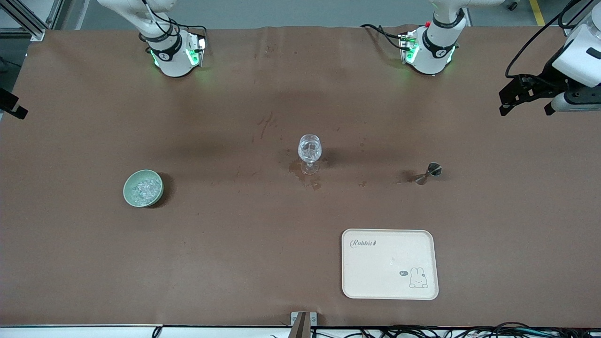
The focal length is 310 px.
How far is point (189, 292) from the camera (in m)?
0.999
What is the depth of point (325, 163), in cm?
115.0
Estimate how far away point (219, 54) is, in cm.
133.8
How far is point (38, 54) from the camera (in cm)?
135.2
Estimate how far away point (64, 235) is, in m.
1.071
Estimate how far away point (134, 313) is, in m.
0.979
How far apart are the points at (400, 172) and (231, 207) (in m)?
0.623
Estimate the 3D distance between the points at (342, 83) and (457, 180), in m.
0.577
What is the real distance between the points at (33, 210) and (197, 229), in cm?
59.9
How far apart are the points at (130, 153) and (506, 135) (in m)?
1.433
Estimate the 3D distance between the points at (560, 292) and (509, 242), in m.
0.193
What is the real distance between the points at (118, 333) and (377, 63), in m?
1.357
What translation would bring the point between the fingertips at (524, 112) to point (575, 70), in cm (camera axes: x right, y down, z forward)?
-7.3, -2.3, -20.2
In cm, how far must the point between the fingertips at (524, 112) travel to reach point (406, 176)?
50.6
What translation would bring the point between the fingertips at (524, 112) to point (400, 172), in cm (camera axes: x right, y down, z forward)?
-10.2, 12.9, 48.0
